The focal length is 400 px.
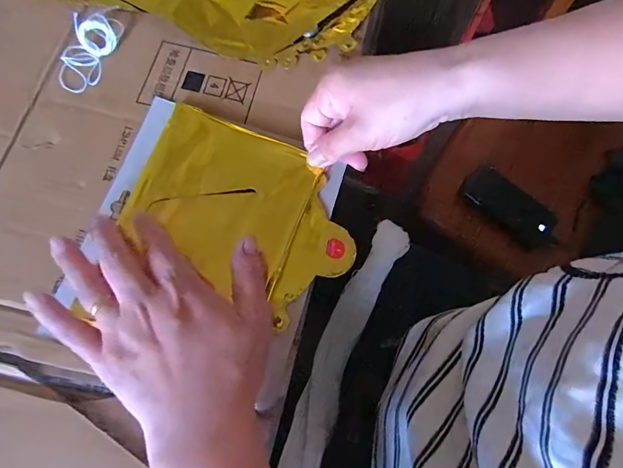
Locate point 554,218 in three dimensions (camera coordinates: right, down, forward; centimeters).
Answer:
(39.6, -2.5, 63.5)

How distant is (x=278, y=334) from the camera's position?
27.2 cm

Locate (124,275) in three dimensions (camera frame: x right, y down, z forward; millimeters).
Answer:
(-110, 25, 238)

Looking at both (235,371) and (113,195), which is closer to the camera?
(235,371)

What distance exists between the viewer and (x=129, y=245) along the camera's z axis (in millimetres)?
250

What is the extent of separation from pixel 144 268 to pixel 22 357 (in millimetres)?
113

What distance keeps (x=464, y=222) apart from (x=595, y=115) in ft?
1.34

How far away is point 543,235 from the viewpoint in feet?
2.10

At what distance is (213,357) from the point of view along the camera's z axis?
21.8 cm

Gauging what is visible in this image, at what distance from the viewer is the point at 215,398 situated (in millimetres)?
211

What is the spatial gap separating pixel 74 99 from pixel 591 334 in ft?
1.28

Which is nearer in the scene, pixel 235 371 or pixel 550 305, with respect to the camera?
pixel 235 371

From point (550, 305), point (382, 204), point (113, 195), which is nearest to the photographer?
point (550, 305)

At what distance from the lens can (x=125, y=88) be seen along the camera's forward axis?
327mm

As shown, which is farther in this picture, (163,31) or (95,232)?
(163,31)

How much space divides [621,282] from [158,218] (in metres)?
0.30

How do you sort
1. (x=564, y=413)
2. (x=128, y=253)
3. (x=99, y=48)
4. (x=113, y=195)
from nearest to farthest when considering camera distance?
(x=564, y=413) < (x=128, y=253) < (x=113, y=195) < (x=99, y=48)

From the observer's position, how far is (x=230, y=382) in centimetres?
21.7

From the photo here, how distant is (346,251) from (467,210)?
0.45m

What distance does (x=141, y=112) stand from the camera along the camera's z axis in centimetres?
32.3

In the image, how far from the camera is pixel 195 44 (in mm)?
341

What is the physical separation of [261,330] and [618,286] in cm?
21.1

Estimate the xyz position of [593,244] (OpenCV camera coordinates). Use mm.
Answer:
(444, 17, 612)
